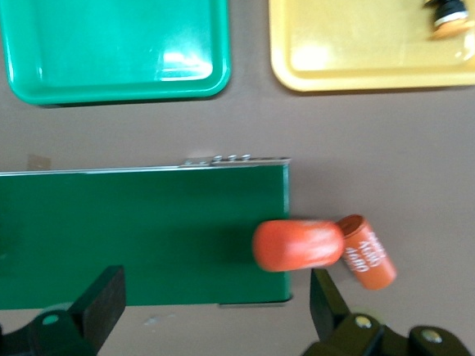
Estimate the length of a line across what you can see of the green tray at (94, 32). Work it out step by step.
True size ≈ 25.1 cm
Opposite edges: (3, 34), (227, 25)
Size in the image = √((227 − 3)² + (34 − 25)²) = 224 px
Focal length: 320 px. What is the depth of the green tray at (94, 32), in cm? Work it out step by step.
Depth = focal length × true size ÷ size in the image = 320 × 25.1 ÷ 224 = 35.9 cm
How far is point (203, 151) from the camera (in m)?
0.391
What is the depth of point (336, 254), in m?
0.332
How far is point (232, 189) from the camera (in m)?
0.326
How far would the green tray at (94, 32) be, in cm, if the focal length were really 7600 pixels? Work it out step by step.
Depth = focal length × true size ÷ size in the image = 7600 × 25.1 ÷ 224 = 851.6 cm
